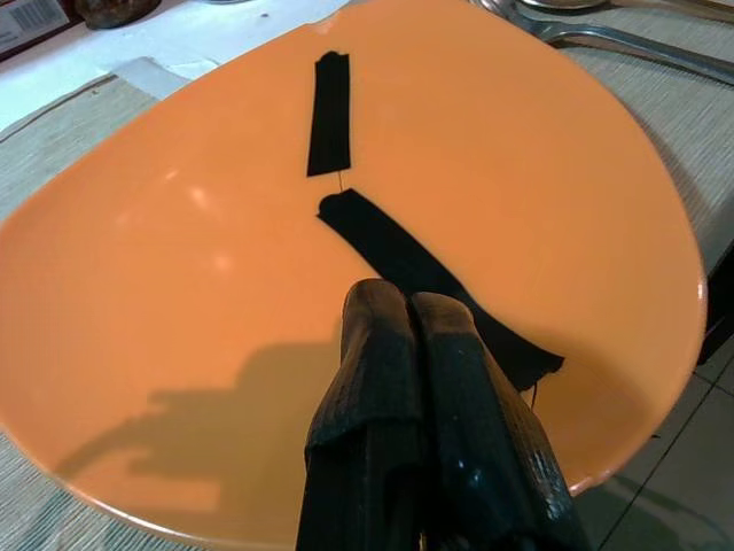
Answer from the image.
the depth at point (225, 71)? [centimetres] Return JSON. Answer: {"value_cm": 22.9}
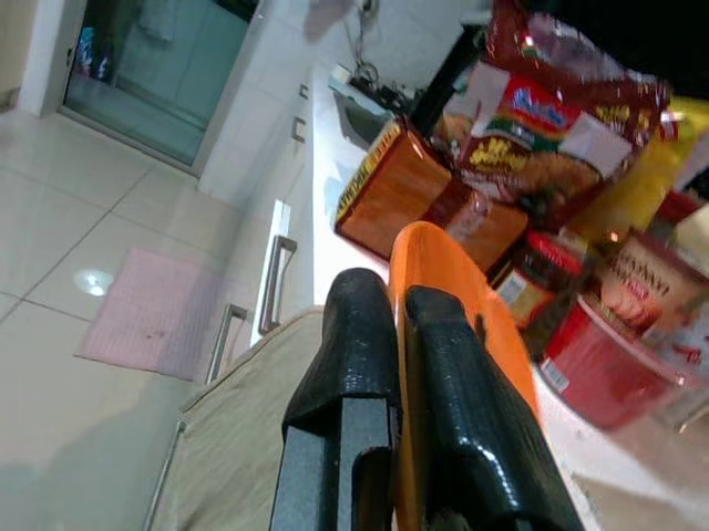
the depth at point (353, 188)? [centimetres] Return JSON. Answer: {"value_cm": 45.2}
